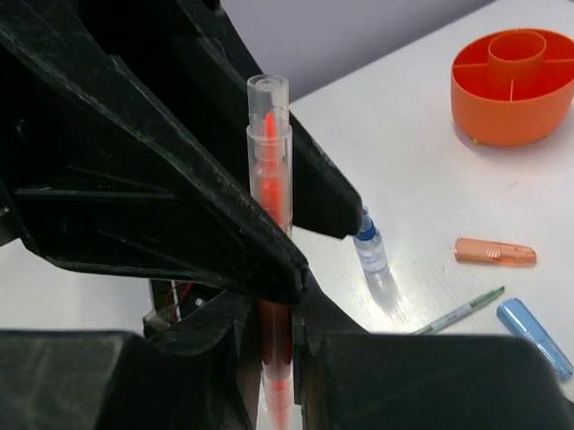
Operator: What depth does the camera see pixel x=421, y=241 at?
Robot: It's roughly 48.5cm from the lens.
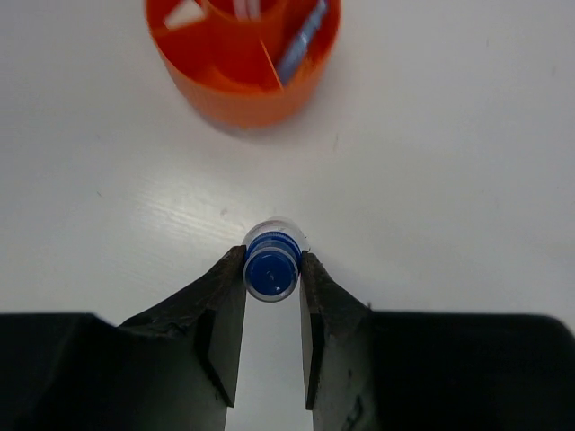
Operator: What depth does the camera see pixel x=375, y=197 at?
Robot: It's roughly 35.7cm from the lens.
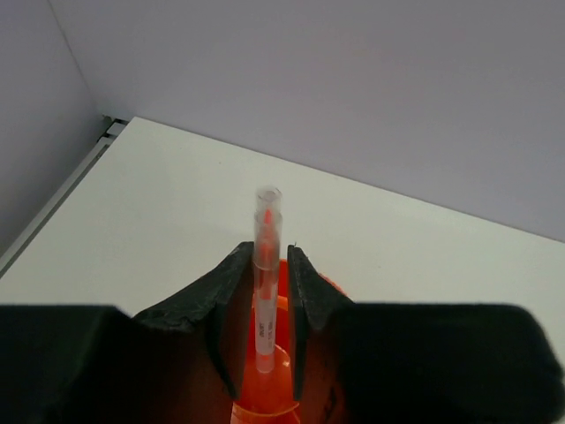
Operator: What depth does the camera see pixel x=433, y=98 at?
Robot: It's roughly 31.6cm from the lens.
